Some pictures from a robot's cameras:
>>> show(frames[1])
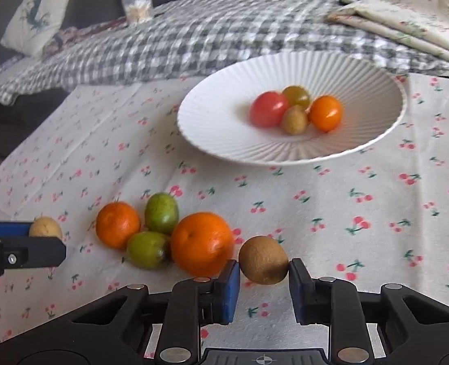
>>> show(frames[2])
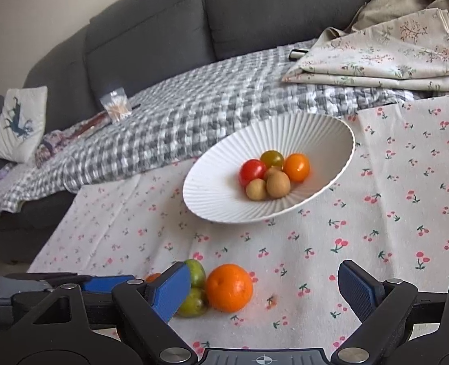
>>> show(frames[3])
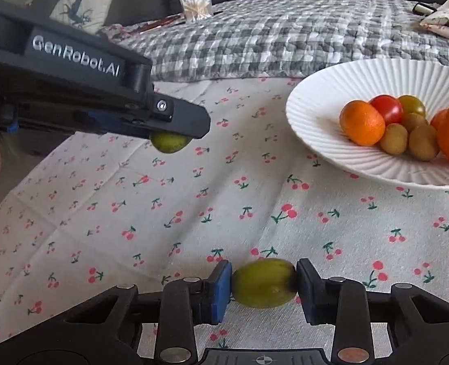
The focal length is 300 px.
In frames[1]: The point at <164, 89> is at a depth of 44.5 cm.
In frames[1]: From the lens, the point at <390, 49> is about 32.3 cm away.
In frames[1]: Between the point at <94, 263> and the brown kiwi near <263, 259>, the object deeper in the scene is the point at <94, 263>.
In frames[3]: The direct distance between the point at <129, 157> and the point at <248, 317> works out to 24.3 cm.
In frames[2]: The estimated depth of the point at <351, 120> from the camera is 39.3 cm.
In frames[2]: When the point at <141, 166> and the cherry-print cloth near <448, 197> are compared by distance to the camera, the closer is the cherry-print cloth near <448, 197>.
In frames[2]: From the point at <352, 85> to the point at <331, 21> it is 45.4 cm.
